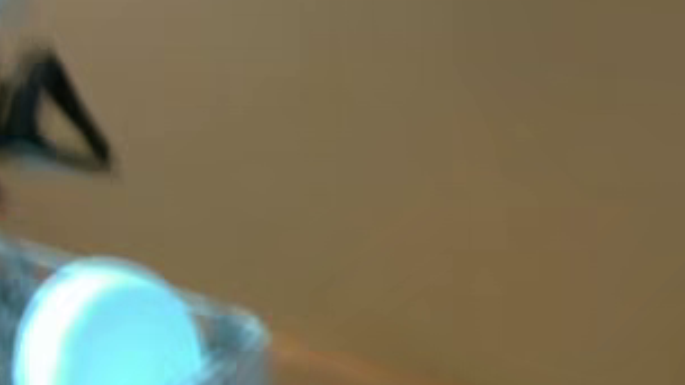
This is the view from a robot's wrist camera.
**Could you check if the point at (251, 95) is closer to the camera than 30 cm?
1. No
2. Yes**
1.

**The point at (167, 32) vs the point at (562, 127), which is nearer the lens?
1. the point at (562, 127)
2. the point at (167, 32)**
1.

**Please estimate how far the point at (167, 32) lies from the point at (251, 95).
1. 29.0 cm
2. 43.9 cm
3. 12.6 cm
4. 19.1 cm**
3.

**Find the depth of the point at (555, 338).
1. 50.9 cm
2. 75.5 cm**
2.

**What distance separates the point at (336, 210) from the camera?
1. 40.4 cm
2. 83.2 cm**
2.

